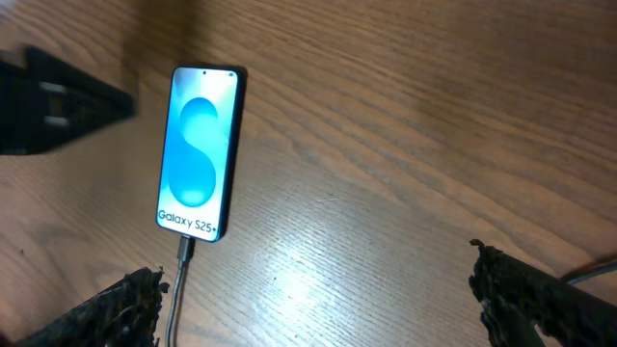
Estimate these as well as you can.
What distance separates point (x=492, y=121) from the camera?
Answer:
8.7 inches
is point (x=218, y=142) nearer to camera compared to point (x=114, y=256)
Write 1 for yes and 0 for no.
Answer:
1
whether point (x=331, y=86) is farther from the viewer than point (x=529, y=316)
Write 1 for yes and 0 for no.
Answer:
1
Is point (x=432, y=280) more than 4 inches from where the picture was taken? Write 1 for yes and 0 for no.
Answer:
1
How much is the distance from point (x=529, y=316) to point (x=331, y=86)?
Answer:
8.4 inches
I want to know how far point (x=479, y=236) is from the camera.
Answer:
8.9 inches
